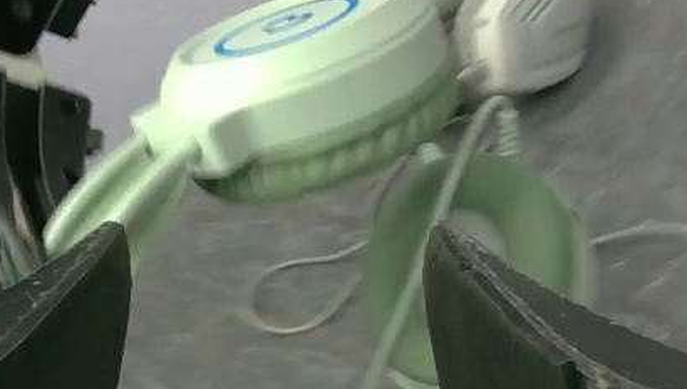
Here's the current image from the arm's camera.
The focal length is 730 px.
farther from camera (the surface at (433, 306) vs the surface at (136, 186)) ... The surface at (136, 186).
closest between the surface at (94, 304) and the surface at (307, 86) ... The surface at (94, 304).
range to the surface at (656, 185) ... 462 millimeters.
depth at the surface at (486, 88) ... 518 millimeters.
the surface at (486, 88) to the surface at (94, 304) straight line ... 436 millimeters.
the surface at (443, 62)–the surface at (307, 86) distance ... 47 millimeters.
